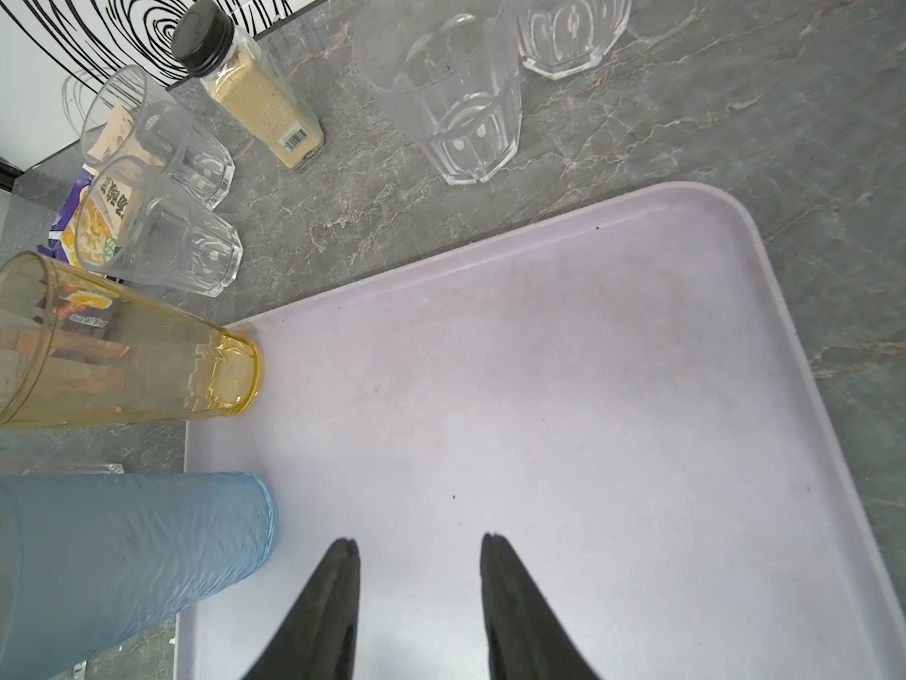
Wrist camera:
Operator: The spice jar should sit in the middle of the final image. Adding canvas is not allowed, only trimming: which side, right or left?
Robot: Right.
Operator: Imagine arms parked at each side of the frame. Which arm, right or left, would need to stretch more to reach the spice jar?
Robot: Right.
